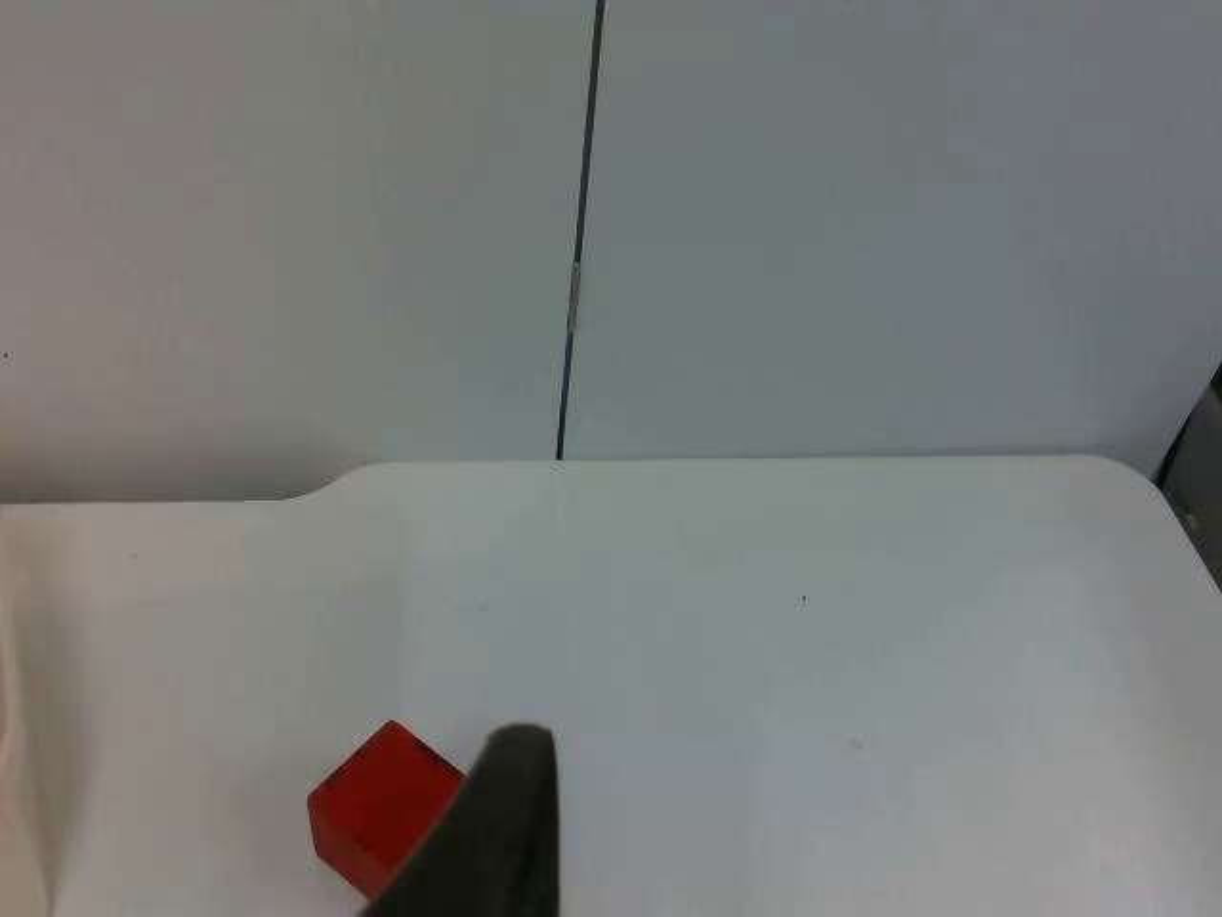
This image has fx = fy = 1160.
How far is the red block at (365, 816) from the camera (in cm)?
48.8
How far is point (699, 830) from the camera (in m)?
0.537
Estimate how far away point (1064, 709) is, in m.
0.610
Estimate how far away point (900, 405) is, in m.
0.699
